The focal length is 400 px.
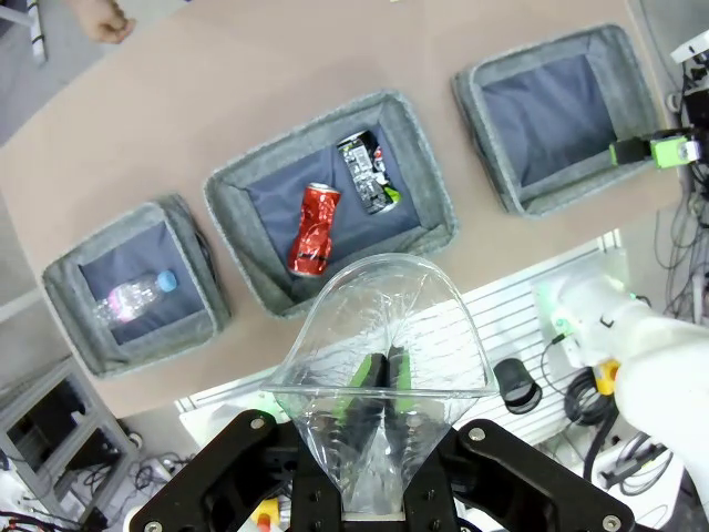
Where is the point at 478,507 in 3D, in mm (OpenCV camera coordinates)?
(34, 67, 97)

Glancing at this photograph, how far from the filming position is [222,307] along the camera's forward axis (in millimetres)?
575

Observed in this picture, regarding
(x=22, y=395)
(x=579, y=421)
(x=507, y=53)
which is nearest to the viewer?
(x=507, y=53)

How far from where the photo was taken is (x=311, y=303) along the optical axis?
0.545m

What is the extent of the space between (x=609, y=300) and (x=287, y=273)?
56.7 centimetres

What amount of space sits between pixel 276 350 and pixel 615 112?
2.243 ft

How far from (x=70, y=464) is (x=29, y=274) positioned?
0.939m

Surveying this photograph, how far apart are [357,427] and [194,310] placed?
1.901 ft

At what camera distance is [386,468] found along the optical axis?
0.294ft

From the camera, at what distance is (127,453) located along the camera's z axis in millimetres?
1587

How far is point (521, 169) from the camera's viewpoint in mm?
551

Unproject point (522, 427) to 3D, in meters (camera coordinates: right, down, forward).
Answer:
(0.398, 0.376, 0.868)

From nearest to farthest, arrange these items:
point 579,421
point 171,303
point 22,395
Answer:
point 171,303
point 579,421
point 22,395

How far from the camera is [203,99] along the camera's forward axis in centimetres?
52.8

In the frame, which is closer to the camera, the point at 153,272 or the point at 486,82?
the point at 486,82

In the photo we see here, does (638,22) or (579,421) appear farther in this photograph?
(638,22)

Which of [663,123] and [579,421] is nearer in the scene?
[663,123]

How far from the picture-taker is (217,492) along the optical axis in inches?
3.30

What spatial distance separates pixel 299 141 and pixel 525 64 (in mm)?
353

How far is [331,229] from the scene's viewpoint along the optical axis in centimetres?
57.9

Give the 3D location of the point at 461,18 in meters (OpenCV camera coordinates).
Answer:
(0.152, -0.373, 0.496)

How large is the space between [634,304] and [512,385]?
11.77 inches

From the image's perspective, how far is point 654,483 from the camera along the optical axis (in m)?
0.806
